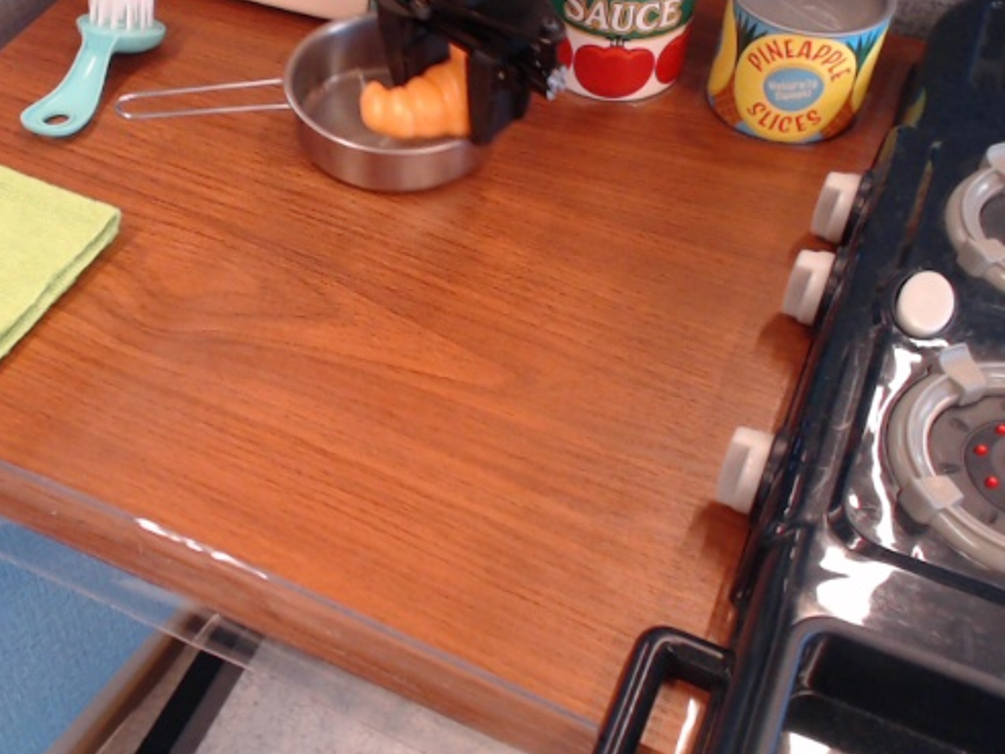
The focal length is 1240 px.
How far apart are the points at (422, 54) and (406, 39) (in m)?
0.016
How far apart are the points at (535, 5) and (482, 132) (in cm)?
6.1
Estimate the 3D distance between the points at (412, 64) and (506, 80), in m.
0.061
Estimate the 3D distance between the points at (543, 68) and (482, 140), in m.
0.050
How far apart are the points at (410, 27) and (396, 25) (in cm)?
1.0
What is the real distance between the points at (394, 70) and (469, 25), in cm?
4.9
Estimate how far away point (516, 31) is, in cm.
45.1
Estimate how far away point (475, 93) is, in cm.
48.3
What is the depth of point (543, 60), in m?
0.458
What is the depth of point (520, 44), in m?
0.461
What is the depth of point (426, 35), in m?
0.514
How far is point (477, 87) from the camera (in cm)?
47.9
